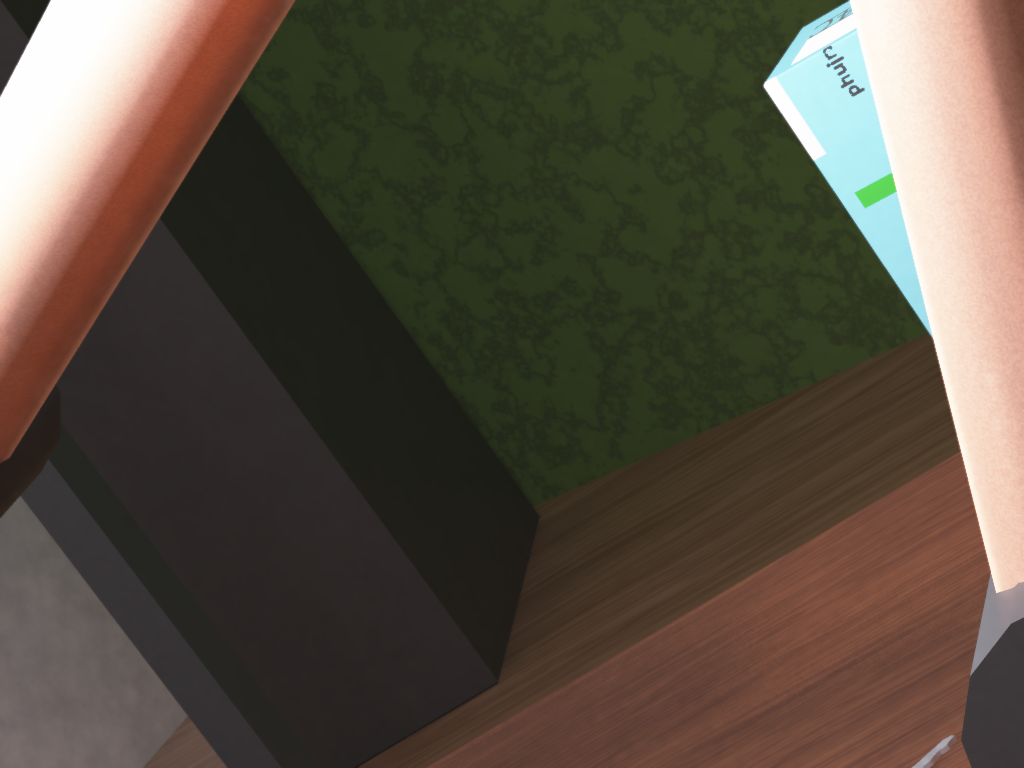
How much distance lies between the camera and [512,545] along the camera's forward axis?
13.754ft

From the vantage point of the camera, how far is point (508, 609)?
4.022 meters

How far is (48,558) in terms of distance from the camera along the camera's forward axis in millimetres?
4557

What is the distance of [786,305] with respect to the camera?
4078 mm

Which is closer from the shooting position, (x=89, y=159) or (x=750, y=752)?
(x=89, y=159)

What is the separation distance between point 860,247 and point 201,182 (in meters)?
0.878

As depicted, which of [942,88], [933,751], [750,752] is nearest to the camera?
[942,88]

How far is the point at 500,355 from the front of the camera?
4.344 metres

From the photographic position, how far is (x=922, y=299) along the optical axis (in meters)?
1.111

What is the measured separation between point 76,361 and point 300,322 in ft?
1.070

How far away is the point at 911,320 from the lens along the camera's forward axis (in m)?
4.002

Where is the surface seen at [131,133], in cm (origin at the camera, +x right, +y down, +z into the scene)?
(-9.7, -6.4, 76.1)

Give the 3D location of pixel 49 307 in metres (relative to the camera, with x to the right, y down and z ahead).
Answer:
(-0.128, -0.021, 0.824)

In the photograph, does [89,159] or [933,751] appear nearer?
[89,159]

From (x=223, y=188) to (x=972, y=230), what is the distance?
133.75 inches

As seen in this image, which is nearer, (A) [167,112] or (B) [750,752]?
(A) [167,112]

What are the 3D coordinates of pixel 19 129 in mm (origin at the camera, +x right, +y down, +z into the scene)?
(-129, -67, 779)

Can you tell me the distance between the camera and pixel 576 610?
3897mm

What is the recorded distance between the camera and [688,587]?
12.132 ft

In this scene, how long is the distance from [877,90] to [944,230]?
0.031 metres

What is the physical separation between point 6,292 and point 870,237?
1.301 feet

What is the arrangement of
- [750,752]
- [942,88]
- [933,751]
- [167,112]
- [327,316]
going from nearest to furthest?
[942,88] → [167,112] → [933,751] → [750,752] → [327,316]
